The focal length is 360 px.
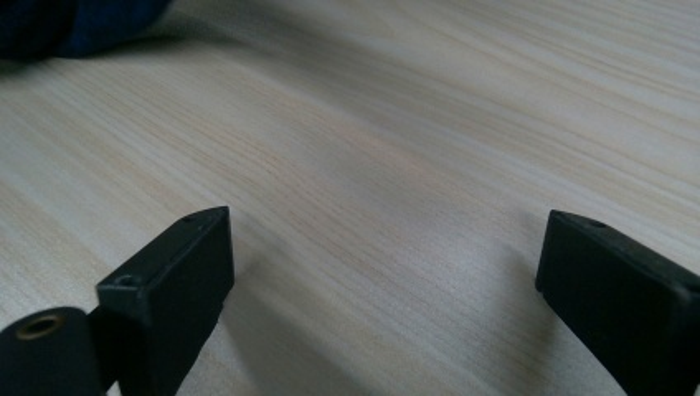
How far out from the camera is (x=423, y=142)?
0.125 metres

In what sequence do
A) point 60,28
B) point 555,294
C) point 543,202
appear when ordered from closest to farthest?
point 555,294, point 543,202, point 60,28

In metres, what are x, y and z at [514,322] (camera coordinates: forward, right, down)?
(0.097, 0.045, 0.034)

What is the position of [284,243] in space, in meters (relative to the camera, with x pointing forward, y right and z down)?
(0.108, -0.019, 0.014)

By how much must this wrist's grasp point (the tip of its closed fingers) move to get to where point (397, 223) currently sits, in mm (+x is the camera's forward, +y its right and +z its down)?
(-2, 6, 1)

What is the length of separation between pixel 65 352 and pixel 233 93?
10.8cm

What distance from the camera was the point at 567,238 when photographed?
0.078 meters

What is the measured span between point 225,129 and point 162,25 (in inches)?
2.70

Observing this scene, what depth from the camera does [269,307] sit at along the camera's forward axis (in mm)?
99

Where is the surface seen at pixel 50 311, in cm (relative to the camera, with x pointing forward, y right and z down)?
(5.1, -4.3, 1.6)

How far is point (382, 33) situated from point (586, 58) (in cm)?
8.3

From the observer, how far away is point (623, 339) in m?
0.064

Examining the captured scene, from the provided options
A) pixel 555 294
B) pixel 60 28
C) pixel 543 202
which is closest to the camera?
pixel 555 294

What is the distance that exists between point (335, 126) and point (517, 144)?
6.4 cm

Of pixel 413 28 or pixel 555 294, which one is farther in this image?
pixel 413 28

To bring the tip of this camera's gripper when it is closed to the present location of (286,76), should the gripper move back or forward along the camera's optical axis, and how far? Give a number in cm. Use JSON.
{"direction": "forward", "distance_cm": 2.7}

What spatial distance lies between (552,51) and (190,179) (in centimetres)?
14.8

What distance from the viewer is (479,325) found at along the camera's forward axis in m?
0.097

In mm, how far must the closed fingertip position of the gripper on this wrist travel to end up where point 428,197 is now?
18

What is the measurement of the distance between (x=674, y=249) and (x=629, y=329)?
6.5cm

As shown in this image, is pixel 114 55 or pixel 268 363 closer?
pixel 268 363

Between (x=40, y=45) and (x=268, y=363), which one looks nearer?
(x=268, y=363)

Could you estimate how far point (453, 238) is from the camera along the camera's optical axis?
0.108 meters

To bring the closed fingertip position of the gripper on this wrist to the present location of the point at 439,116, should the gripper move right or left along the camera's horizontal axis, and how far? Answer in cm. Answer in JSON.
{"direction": "right", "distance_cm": 2.4}

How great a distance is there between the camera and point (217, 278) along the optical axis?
79mm

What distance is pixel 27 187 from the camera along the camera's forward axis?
0.117m

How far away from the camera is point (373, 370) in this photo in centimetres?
9.2
